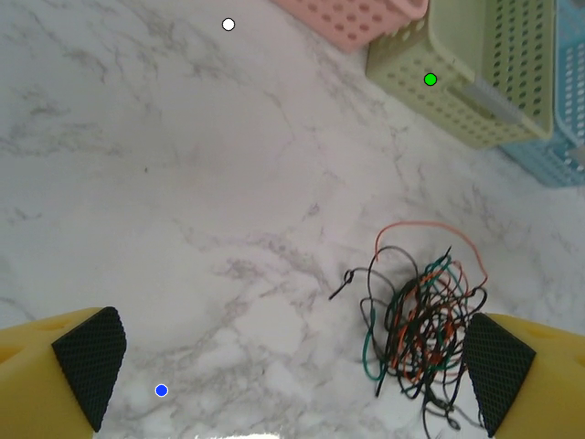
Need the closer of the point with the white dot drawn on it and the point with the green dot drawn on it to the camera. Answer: point with the white dot drawn on it
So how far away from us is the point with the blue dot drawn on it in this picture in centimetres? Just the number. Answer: 22.2
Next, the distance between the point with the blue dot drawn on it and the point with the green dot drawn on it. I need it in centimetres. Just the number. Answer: 33.5
